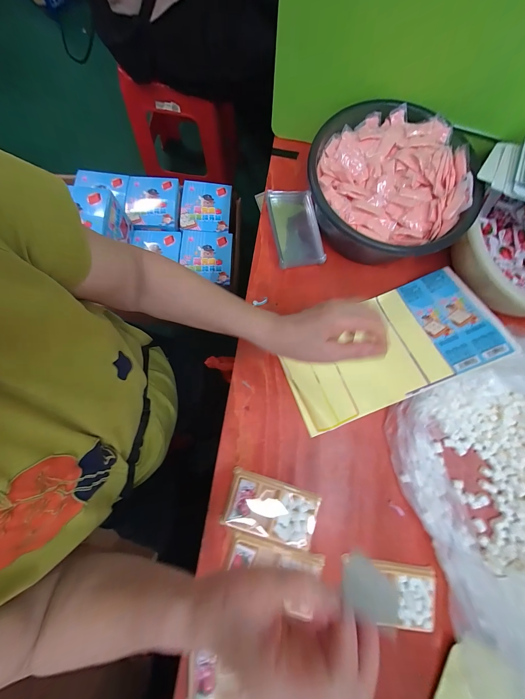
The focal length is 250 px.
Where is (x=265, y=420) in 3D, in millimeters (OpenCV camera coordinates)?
(5, 113, 401)

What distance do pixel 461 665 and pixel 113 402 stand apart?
1.926 ft

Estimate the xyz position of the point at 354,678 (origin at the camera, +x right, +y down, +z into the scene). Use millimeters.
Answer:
(53, 190, 145)

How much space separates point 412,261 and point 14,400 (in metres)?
0.565

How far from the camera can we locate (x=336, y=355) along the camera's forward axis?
0.909 ft

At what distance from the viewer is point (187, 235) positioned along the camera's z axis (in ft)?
2.394

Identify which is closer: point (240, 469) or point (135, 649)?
point (135, 649)

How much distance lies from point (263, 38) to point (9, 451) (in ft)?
3.222

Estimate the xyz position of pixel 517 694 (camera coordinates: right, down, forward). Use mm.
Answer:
(308, 417, 303)

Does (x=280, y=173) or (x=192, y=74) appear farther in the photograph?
(x=192, y=74)

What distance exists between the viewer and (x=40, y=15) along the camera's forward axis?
53.05 inches

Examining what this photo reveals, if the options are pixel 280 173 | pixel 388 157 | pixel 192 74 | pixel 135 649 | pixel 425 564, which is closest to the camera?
pixel 135 649

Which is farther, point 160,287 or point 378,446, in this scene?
point 378,446

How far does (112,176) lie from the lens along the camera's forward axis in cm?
73.3

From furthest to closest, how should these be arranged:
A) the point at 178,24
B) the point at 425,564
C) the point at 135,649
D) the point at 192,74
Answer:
1. the point at 192,74
2. the point at 178,24
3. the point at 425,564
4. the point at 135,649

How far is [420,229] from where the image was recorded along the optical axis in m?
0.397

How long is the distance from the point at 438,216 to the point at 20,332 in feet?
1.767

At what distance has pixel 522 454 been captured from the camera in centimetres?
39.2

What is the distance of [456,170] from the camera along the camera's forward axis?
1.335ft

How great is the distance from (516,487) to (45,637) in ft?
2.041

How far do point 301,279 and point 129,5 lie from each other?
2.390 feet

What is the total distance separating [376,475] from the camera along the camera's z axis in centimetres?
39.7

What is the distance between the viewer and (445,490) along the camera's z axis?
0.383 m
